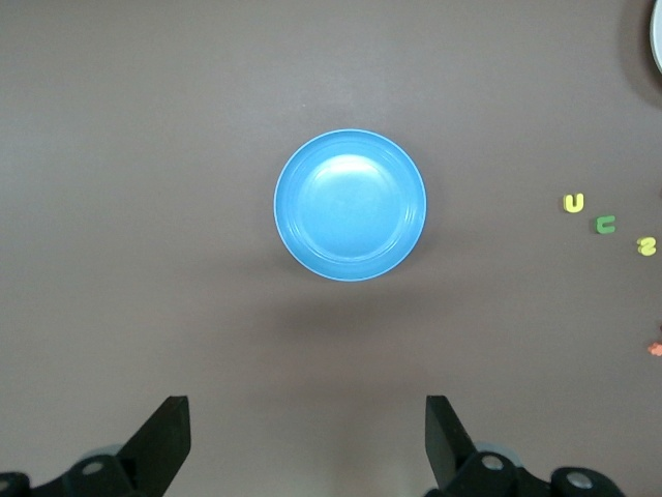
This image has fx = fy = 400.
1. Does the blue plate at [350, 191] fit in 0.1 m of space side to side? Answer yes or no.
No.
